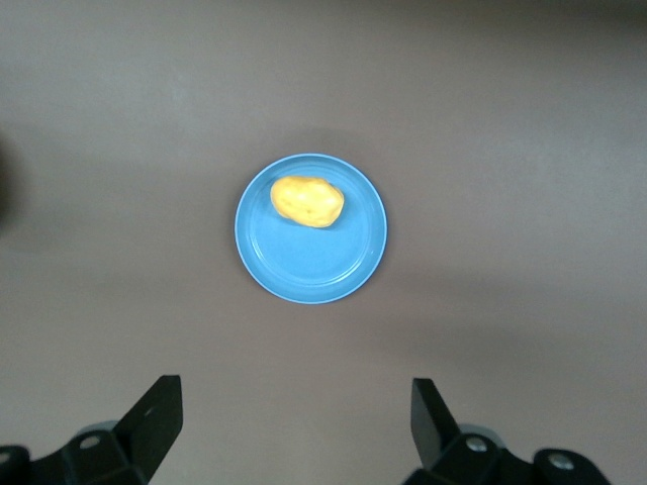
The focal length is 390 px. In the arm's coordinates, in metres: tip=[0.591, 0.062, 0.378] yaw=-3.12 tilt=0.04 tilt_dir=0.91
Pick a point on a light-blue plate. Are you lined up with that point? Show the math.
Light-blue plate: at (312, 268)
Going straight down, the gripper lands at: (321, 249)
Error right in the picture ~ -0.012 m
Error up in the picture ~ -0.027 m
Picture right, in the arm's axes = (cos(yaw), sin(yaw)) = (cos(-3.12), sin(-3.12)) = (-1.000, -0.022)
Picture up, in the arm's axes = (-sin(yaw), cos(yaw)) = (0.022, -1.000)
Move = error right * picture right + error up * picture up = -0.012 * (-1.000, -0.022) + (-0.027) * (0.022, -1.000) = (0.011, 0.027) m
Goal = tip + move = (0.591, 0.062) + (0.011, 0.027) = (0.602, 0.089) m
Length of the move = sqrt(0.011**2 + 0.027**2) = 0.029 m
Lined up (within 0.02 m)? 0.029 >= 0.02, so no
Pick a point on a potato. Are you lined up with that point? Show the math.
Potato: at (306, 199)
Going straight down, the gripper lands at: (321, 249)
Error right in the picture ~ -0.016 m
Error up in the picture ~ 0.067 m
Picture right, in the arm's axes = (cos(yaw), sin(yaw)) = (cos(-3.12), sin(-3.12)) = (-1.000, -0.022)
Picture up, in the arm's axes = (-sin(yaw), cos(yaw)) = (0.022, -1.000)
Move = error right * picture right + error up * picture up = -0.016 * (-1.000, -0.022) + 0.067 * (0.022, -1.000) = (0.017, -0.067) m
Goal = tip + move = (0.591, 0.062) + (0.017, -0.067) = (0.608, -0.005) m
Length of the move = sqrt(0.017**2 + (-0.067)**2) = 0.069 m
Lined up (within 0.02 m)? 0.069 >= 0.02, so no
